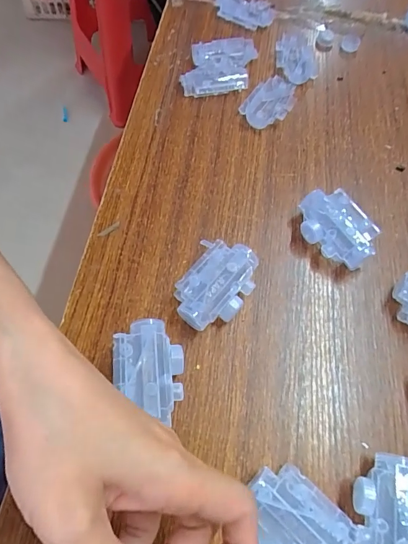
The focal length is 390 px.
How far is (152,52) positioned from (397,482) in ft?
1.437

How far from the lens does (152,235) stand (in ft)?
1.049

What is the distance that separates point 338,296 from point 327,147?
0.155 meters

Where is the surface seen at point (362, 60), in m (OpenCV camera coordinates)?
(0.178, -0.237, 0.433)

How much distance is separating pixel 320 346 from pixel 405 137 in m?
0.239

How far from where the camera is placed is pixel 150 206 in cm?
33.2

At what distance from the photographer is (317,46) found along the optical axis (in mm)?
436

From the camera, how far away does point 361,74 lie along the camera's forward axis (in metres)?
0.420

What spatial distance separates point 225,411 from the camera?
10.42 inches

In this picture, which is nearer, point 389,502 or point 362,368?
point 389,502

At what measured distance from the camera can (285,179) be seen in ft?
1.165

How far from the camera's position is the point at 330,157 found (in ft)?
1.211

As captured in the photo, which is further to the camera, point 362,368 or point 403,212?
point 403,212

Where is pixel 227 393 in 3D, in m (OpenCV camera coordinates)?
(0.017, 0.085, 0.270)

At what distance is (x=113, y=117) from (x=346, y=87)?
1.015 m

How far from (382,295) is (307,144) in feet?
0.534

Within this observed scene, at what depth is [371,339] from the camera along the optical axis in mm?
293

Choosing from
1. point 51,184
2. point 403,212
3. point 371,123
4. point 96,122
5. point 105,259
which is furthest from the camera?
point 96,122

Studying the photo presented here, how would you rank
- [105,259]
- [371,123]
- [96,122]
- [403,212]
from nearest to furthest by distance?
1. [105,259]
2. [403,212]
3. [371,123]
4. [96,122]

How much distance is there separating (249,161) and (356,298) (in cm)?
15.8

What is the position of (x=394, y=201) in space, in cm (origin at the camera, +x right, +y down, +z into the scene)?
(17.5, -6.5, 35.4)

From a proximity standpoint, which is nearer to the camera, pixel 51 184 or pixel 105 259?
pixel 105 259

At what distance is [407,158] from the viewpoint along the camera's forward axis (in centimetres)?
37.4
